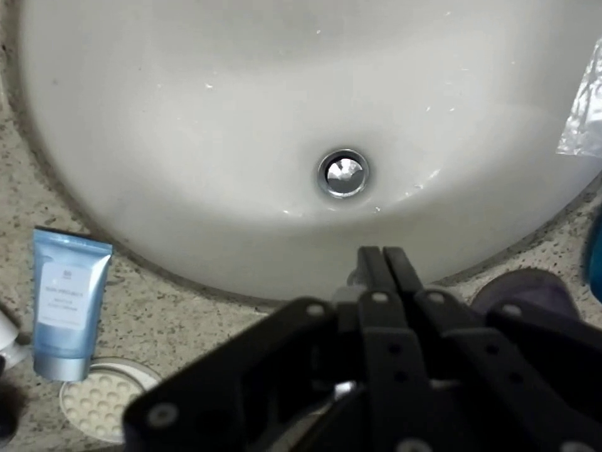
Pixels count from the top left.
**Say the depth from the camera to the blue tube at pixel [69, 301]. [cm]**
33.0

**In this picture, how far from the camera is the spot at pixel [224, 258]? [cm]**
36.8

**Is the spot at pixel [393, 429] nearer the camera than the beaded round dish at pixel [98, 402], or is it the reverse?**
spot at pixel [393, 429]

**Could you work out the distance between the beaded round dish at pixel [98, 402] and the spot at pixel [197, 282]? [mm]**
137

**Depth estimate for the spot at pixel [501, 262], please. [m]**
0.349

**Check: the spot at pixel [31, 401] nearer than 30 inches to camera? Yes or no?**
yes

